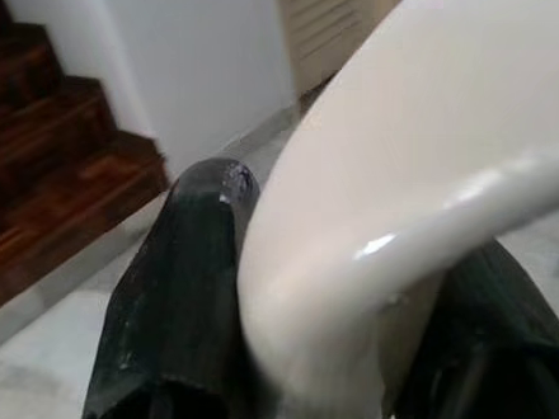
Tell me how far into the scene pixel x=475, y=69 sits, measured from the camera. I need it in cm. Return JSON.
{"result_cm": 6.8}
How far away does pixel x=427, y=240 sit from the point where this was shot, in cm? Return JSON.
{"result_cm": 6.6}
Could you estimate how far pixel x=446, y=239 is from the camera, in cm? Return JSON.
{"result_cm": 6.6}
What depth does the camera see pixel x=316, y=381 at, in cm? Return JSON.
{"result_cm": 6.5}
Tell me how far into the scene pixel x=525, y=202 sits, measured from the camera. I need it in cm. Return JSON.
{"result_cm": 6.9}
